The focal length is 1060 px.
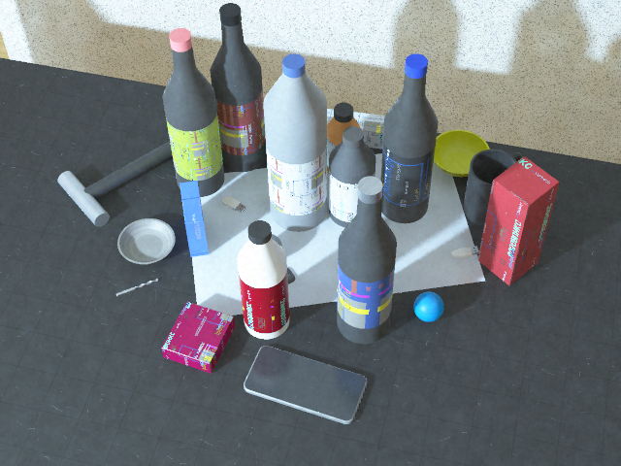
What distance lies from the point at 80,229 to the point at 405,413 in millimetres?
577

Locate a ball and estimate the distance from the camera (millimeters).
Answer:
(429, 307), 1488 millimeters

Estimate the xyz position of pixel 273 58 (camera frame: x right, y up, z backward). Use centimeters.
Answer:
(-7.4, 34.7, -211.1)

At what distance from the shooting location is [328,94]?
7.060ft

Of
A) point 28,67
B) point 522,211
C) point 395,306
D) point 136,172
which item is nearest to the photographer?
point 522,211

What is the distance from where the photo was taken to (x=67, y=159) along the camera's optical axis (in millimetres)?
1718

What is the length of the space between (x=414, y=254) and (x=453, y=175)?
0.512 ft

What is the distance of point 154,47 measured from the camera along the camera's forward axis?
2.168 meters

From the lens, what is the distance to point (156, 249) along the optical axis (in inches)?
62.94

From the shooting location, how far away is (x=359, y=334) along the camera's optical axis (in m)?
1.479

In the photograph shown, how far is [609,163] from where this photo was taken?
66.88 inches

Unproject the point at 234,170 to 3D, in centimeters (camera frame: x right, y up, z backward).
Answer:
(-12.2, 10.0, -169.7)

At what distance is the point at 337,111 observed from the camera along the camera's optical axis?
5.221 ft

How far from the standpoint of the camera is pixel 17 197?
167.0 centimetres

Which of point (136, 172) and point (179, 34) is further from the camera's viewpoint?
point (136, 172)

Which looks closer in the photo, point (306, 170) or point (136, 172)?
point (306, 170)

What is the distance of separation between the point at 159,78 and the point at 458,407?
3.639ft

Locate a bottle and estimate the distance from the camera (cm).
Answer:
(238, 96), 156.3 cm

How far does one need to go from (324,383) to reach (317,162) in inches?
12.35
